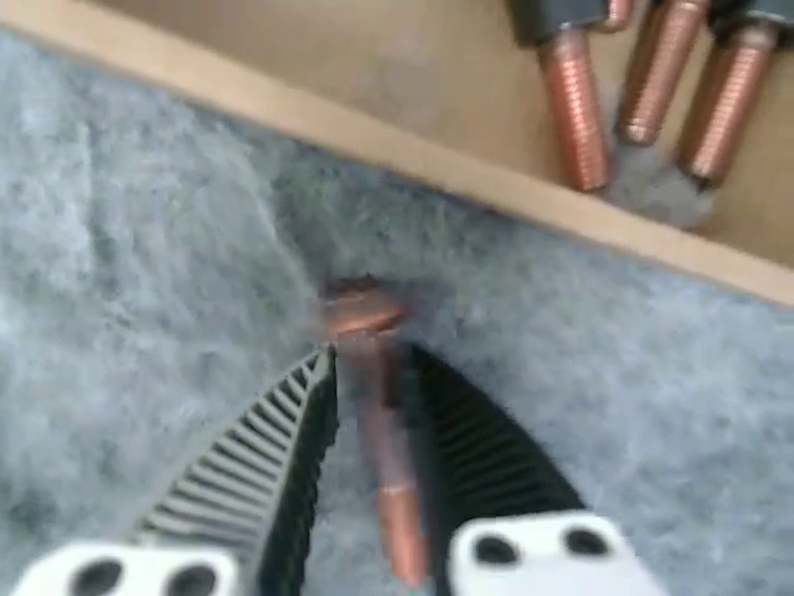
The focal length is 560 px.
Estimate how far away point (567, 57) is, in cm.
12.0
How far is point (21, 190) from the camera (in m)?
0.118
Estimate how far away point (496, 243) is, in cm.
13.3
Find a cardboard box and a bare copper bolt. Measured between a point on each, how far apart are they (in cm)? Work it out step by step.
Cardboard box: at (417, 87), depth ≈ 12.3 cm
Bare copper bolt: at (668, 34), depth ≈ 12.3 cm
Gap in the image plane ≈ 5.6 cm
Depth gap = 12.3 − 12.3 = 0.0 cm
Total distance = √(gap in the image plane² + depth gap²) = √(5.6² + 0.0²) = 5.6 cm
